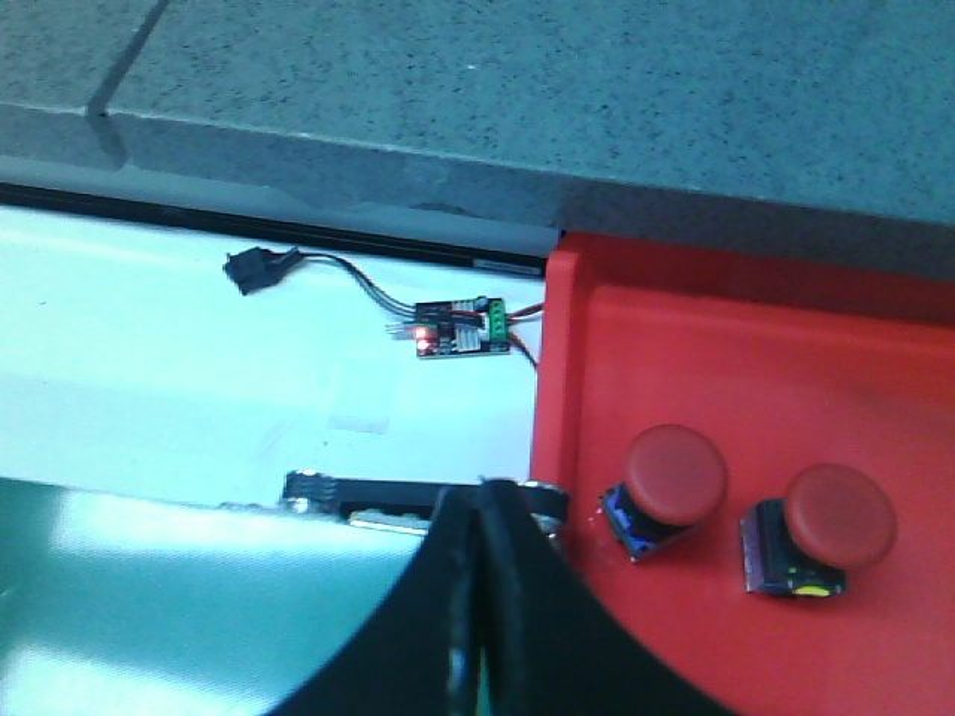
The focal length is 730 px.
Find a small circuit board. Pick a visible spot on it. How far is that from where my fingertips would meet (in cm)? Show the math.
Where the fingertips would meet: pixel (491, 542), depth ≈ 11.7 cm
Small circuit board: pixel (449, 328), depth ≈ 39.1 cm
Forward = object depth − fingertip depth = 39.1 − 11.7 = 27.4 cm
Right of the fingertips ≈ -1.5 cm
Down from the fingertips ≈ -3.8 cm
Distance = √(forward² + right² + down²) = √(27.4² + (-1.5)² + (-3.8)²) = 27.7 cm
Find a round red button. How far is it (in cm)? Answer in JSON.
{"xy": [840, 515], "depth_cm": 26.3}
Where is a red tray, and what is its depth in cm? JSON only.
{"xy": [800, 364], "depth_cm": 37.8}
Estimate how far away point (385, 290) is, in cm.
41.0
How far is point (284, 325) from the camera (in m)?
0.397
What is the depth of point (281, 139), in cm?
34.2
